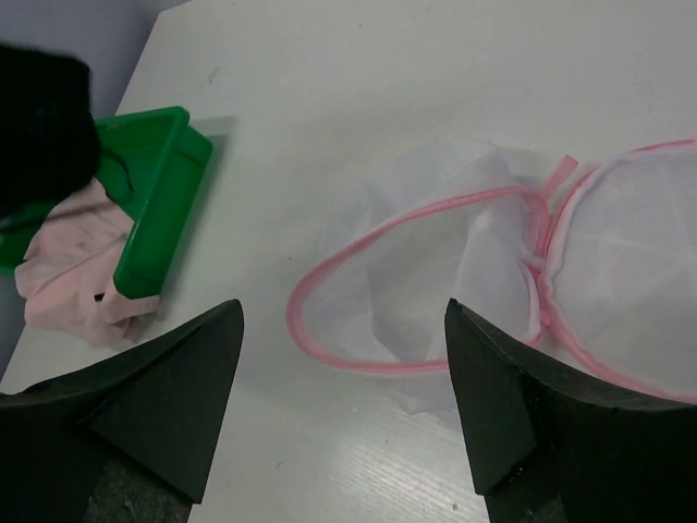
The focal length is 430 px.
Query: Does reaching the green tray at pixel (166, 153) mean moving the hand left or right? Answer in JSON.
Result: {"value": "left"}
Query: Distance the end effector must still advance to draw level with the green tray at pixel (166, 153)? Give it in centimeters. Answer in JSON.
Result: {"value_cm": 31.3}
